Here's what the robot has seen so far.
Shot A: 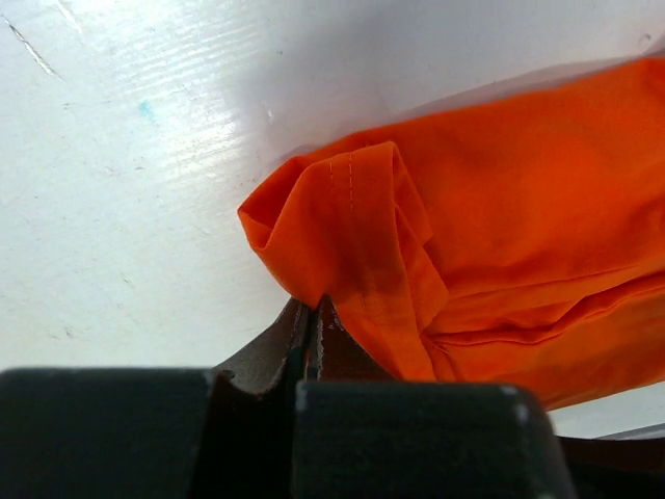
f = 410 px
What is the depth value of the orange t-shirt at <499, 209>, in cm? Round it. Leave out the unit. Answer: 16
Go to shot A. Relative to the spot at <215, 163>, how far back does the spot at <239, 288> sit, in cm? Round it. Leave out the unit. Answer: 4
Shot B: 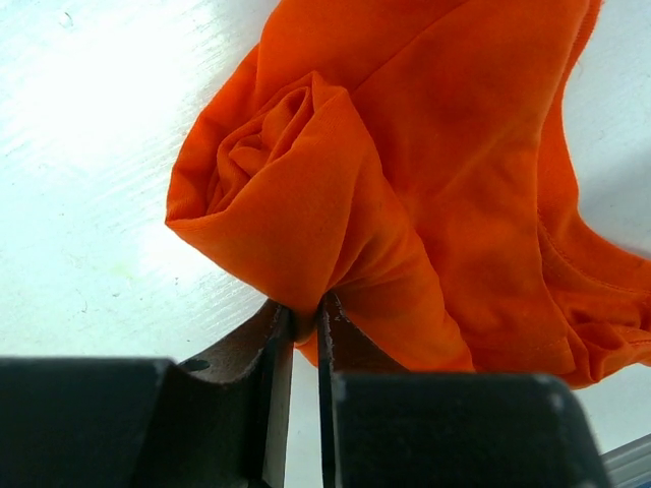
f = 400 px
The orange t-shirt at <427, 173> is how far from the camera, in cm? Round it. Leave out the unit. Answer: 15
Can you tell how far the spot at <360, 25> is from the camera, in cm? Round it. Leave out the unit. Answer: 13
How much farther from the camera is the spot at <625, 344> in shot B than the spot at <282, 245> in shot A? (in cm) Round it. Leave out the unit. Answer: 8
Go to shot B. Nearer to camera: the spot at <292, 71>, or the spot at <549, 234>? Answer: spot at <292, 71>
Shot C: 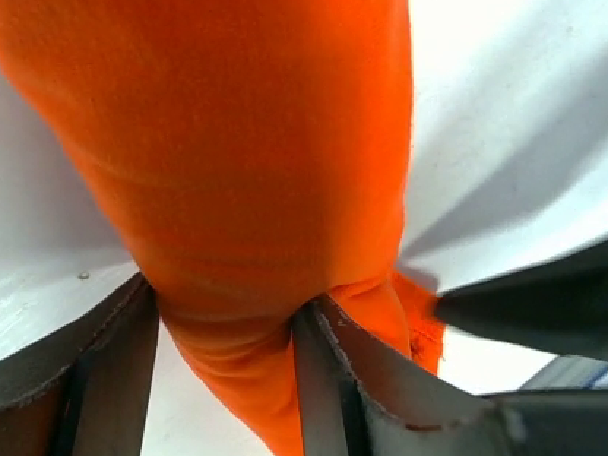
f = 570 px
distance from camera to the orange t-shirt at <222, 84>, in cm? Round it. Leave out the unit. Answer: 9
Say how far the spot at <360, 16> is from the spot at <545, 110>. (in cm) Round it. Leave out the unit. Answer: 15
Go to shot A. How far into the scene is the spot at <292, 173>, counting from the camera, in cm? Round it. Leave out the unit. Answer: 14
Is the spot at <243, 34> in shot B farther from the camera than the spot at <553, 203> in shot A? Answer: nope
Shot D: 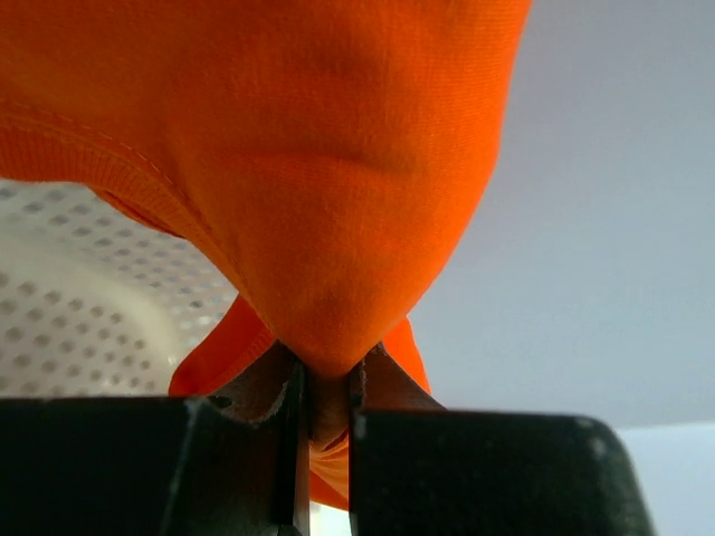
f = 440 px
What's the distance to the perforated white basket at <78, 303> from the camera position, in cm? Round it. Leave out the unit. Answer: 21
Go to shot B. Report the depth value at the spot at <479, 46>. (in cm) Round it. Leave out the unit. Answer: 13
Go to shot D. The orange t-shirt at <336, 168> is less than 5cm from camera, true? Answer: nope
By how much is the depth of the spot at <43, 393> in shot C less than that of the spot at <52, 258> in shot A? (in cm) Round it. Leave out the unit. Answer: 10
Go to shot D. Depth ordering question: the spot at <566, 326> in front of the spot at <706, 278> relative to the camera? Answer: nope
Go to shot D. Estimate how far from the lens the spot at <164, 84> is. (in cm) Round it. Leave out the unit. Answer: 10
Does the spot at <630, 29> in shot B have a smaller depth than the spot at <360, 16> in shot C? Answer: nope
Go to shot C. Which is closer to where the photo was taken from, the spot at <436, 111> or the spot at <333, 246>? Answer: spot at <333, 246>
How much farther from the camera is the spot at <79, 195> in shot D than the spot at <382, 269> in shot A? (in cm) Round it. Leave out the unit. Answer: 5
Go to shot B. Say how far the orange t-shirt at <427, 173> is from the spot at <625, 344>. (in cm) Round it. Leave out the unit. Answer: 14
